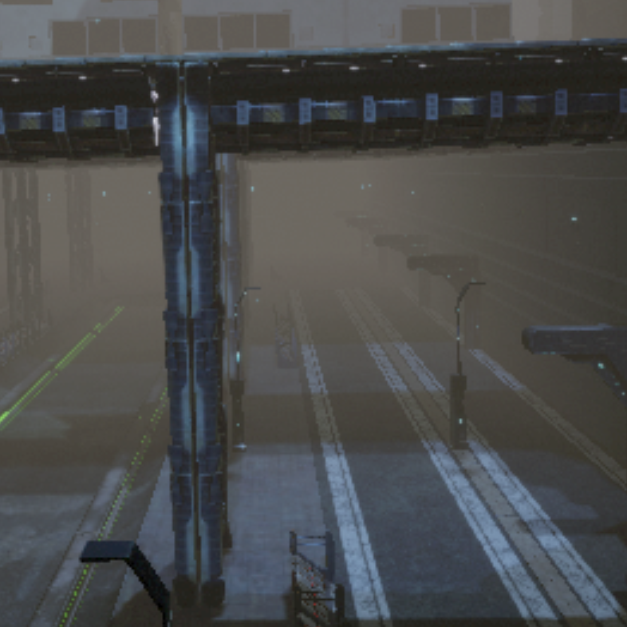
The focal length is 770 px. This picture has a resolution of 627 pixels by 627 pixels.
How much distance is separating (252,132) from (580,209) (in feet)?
51.7

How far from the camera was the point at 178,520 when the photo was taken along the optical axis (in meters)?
17.6

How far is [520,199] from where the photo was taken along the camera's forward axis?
3425 cm

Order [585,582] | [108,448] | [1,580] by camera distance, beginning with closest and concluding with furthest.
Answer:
[585,582]
[1,580]
[108,448]

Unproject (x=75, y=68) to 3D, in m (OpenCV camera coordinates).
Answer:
(-5.35, -5.50, 16.13)

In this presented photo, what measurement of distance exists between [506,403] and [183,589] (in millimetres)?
18402

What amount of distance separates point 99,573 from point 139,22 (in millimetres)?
43032

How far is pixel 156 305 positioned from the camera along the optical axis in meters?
60.8

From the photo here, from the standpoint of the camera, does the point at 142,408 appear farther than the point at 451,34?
No

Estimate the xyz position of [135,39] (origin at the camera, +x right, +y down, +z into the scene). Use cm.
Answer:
(-1317, -2022, 5320)

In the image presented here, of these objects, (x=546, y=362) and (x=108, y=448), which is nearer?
(x=108, y=448)

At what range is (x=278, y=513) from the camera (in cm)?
2263

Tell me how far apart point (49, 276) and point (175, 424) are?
58911 mm

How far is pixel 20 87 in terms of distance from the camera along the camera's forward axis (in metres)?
15.2

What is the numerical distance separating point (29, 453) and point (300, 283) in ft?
121

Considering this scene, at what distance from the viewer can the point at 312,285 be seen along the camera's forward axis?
6322 centimetres

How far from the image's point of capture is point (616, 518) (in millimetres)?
22678

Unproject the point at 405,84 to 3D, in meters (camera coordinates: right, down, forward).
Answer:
(1.91, -4.87, 15.94)

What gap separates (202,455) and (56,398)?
22.1 metres

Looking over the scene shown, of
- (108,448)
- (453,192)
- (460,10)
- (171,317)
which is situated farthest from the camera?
(460,10)

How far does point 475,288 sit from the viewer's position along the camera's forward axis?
40678 millimetres

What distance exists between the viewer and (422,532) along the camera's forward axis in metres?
21.7
